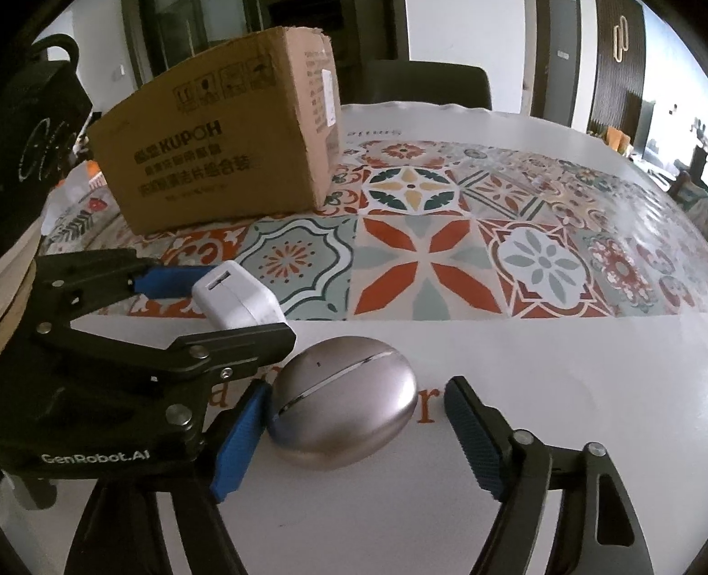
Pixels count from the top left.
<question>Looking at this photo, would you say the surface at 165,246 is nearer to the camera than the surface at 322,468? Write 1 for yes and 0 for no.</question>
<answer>0</answer>
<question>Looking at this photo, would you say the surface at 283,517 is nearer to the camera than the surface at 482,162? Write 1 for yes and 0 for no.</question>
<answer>1</answer>
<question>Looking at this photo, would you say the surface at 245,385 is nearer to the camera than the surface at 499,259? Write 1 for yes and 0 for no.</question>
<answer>1</answer>
